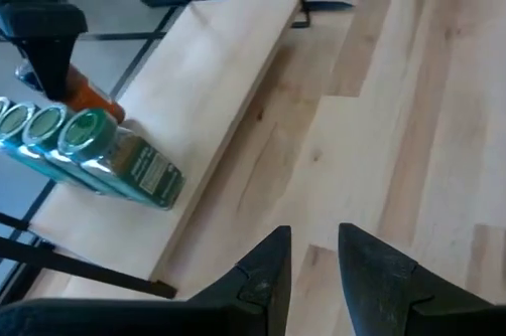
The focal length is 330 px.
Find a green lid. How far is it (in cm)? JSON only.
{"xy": [88, 135], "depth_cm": 24.2}
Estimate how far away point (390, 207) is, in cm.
30.1
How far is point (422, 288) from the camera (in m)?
0.063
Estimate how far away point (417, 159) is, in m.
0.315
